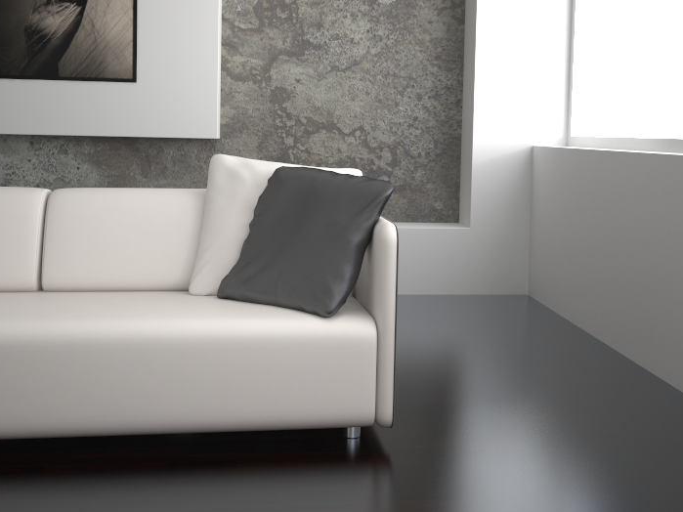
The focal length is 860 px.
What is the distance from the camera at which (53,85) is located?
15.2 feet

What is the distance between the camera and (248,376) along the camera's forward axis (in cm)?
250

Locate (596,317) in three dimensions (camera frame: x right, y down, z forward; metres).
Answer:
(1.18, 0.28, 4.00)

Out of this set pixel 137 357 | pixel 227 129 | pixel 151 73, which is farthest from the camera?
pixel 227 129

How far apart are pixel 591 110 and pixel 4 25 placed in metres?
3.30

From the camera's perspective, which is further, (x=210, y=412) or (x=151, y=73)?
(x=151, y=73)

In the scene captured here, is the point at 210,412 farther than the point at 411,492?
Yes

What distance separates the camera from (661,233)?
10.9 ft

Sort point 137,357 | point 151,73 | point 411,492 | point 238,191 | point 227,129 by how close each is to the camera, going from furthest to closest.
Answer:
point 227,129 > point 151,73 > point 238,191 > point 137,357 > point 411,492

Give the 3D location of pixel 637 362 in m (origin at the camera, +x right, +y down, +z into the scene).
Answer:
(1.22, 0.43, 3.56)

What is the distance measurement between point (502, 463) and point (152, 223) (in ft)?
4.64

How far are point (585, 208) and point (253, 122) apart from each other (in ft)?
6.58

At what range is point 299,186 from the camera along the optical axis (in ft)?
9.32

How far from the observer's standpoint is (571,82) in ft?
15.9

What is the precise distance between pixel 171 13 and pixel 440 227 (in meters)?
1.93

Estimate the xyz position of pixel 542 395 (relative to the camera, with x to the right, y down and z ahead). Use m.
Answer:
(0.72, 0.50, 3.13)

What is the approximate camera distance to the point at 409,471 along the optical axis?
2424mm

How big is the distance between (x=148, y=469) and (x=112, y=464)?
11cm

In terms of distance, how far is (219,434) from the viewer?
8.83 feet

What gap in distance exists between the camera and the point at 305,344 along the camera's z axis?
2.51 metres

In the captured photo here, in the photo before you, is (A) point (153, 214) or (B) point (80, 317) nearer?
(B) point (80, 317)

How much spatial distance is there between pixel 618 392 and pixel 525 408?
44 centimetres

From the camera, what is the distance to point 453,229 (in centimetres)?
494
